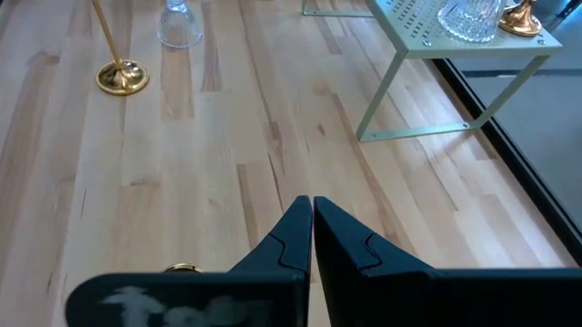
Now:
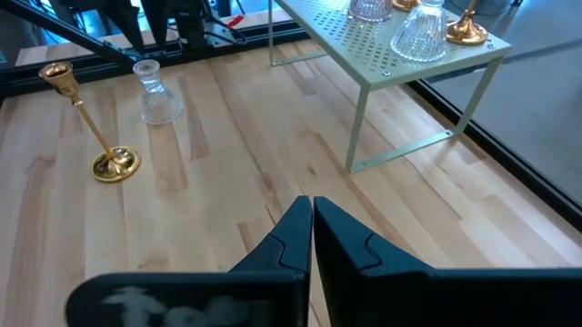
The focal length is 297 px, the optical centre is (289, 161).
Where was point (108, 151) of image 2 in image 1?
[117, 61]
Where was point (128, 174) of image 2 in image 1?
[134, 91]
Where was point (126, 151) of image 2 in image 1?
[136, 66]
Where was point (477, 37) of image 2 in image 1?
[529, 29]
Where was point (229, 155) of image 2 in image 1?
[241, 95]
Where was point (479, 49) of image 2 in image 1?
[528, 42]
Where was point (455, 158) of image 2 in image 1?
[465, 151]
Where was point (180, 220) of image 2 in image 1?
[180, 148]
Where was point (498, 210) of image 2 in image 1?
[495, 210]
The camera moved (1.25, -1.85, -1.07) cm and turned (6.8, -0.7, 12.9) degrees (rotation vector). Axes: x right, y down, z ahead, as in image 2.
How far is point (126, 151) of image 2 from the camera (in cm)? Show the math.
In image 1: (136, 66)
Lens distortion: small
Without the rotation = (136, 66) rotated by (-6.8, 0.7, -12.9) degrees = (131, 138)
Shift in y = 138 - 151 = -13 px
Pixels from centre = 138 - 161 = -23 px
Depth = (focal length * move down - pixels from centre * move ahead) / shift = (297 * (-1.85) - (-23) * (-1.07)) / (-13) = (-549.45 - 24.61) / (-13) = -574.06 / (-13) = 44.2 cm
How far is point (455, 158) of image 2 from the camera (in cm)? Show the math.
In image 1: (465, 151)
Lens distortion: small
Without the rotation = (465, 151) rotated by (-6.8, 0.7, -12.9) degrees = (466, 146)
Shift in y = 146 - 158 = -12 px
Pixels from centre = 146 - 161 = -15 px
Depth = (focal length * move down - pixels from centre * move ahead) / shift = (297 * (-1.85) - (-15) * (-1.07)) / (-12) = (-549.45 - 16.05) / (-12) = -565.5 / (-12) = 47.1 cm
